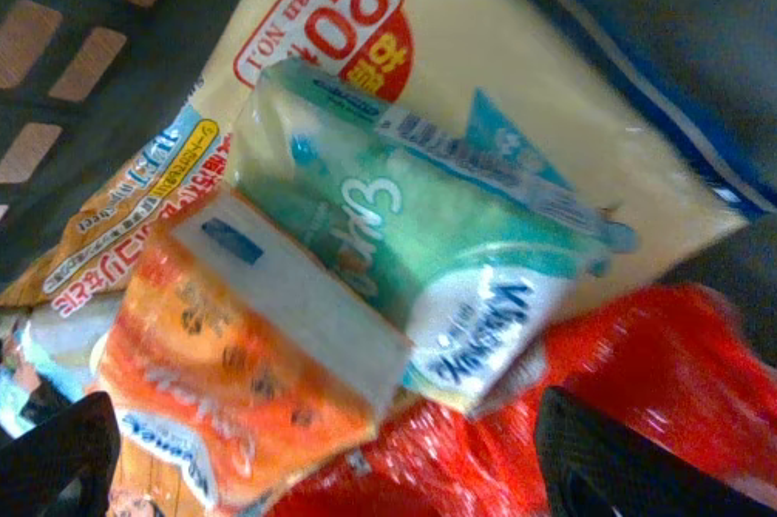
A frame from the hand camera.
Q: Putting the white strip at pixel (x=295, y=304) into the spot the green-and-white soft pack at pixel (x=454, y=239) currently occupies means moving it which way in the image, right or left?
A: right
Q: Seen from the camera, in which direction would pushing the green-and-white soft pack at pixel (x=454, y=239) sideways first bring it nearer to the white strip at pixel (x=295, y=304): left or right?
A: left
